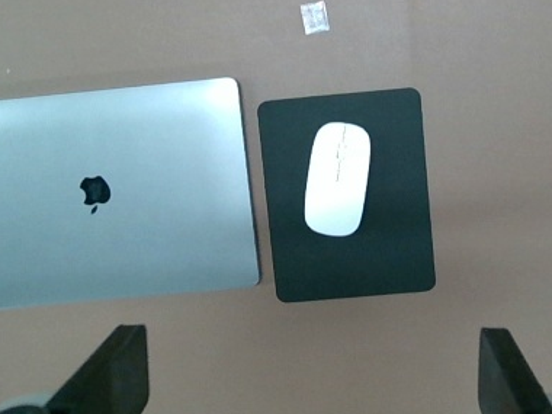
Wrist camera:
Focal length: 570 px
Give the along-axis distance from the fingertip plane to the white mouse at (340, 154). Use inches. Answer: 15.4 inches.
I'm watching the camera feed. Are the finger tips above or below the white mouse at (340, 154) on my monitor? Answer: Below.
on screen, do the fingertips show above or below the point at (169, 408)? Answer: Above.
